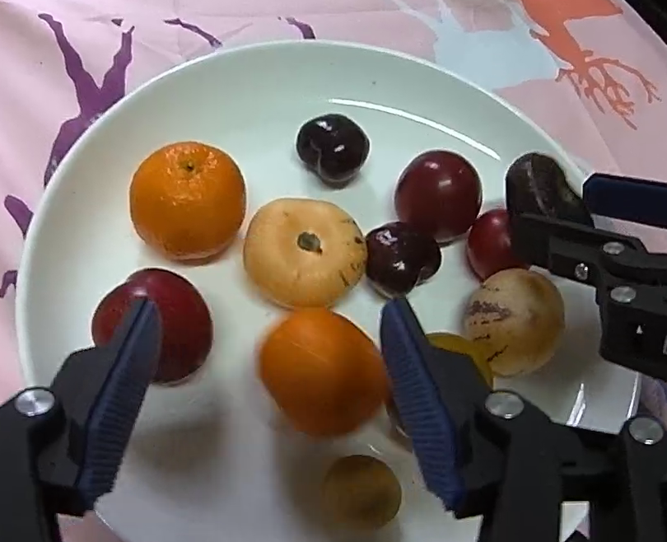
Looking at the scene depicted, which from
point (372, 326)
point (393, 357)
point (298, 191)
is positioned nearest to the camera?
point (393, 357)

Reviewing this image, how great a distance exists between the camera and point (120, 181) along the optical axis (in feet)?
0.64

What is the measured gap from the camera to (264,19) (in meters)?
0.29

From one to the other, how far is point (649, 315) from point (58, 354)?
17.7 cm

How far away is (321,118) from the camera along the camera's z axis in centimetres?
22.2

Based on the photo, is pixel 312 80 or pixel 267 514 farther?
pixel 312 80

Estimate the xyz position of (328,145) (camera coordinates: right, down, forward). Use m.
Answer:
(-0.002, -0.055, 0.218)

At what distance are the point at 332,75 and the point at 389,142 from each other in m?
0.04

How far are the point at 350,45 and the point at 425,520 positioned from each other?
22.3 cm

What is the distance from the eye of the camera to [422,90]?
0.822 feet

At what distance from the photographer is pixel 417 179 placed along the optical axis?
20.8 cm

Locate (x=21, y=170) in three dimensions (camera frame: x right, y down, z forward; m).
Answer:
(-0.150, -0.044, 0.208)

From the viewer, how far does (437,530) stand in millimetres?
170

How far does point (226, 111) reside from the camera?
0.747 feet

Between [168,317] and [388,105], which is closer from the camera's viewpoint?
[168,317]

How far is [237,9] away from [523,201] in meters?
0.23

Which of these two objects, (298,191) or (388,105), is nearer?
(298,191)

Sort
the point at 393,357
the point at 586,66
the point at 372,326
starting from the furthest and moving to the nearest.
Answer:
the point at 586,66, the point at 372,326, the point at 393,357

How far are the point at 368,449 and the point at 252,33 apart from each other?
24.3 centimetres

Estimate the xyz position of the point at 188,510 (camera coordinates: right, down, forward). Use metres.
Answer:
(-0.045, 0.083, 0.153)

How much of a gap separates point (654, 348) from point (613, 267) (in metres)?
0.03

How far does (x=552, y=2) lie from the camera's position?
0.36 m

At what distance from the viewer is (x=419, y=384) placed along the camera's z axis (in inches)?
3.89
